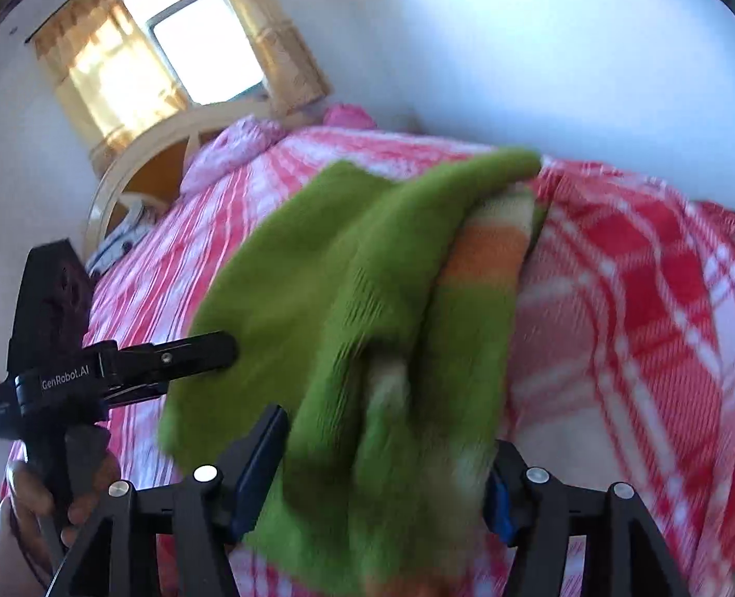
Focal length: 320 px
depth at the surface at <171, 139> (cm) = 142.8
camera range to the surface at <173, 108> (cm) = 138.0
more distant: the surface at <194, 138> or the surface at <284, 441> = surface at <194, 138>
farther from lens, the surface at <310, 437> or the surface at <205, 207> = surface at <205, 207>
